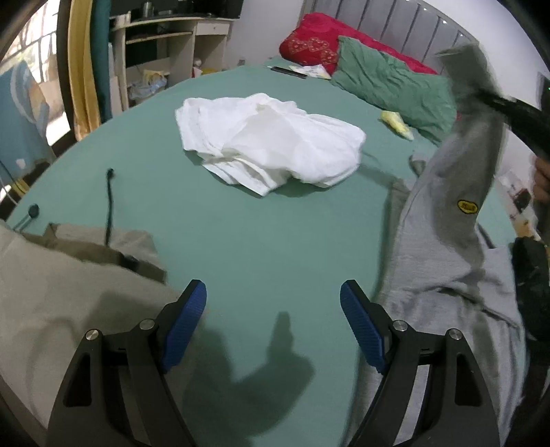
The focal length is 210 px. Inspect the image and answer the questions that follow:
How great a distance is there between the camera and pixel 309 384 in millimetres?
136

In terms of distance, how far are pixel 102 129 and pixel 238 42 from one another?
1.494 m

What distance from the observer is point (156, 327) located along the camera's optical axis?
0.067 meters

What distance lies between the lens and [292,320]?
170mm

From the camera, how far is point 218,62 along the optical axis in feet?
3.888

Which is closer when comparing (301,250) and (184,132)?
(301,250)

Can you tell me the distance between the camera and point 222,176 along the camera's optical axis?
251 mm

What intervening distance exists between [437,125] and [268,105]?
2.551ft

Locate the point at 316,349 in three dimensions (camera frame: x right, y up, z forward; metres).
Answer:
(0.037, -0.107, 0.157)

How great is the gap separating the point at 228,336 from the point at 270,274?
0.069 metres

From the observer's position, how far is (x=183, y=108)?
332mm

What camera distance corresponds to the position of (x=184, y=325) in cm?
8.0

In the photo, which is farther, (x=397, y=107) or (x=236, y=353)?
(x=397, y=107)

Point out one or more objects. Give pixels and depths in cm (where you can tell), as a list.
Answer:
- small yellow packet (396, 124): 54.5 cm
- red patterned pillow (327, 41)
- dark drawstring (109, 206): 18.6 cm
- crumpled white garment (271, 144): 25.9 cm
- green-sheeted bed (261, 237): 21.6 cm
- green pillow (392, 89): 65.8 cm

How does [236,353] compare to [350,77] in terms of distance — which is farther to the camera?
[350,77]

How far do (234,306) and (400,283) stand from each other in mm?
170

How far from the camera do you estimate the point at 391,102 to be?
2.219ft

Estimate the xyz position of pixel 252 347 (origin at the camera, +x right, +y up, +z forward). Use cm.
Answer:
(-1.7, -9.9, 14.9)
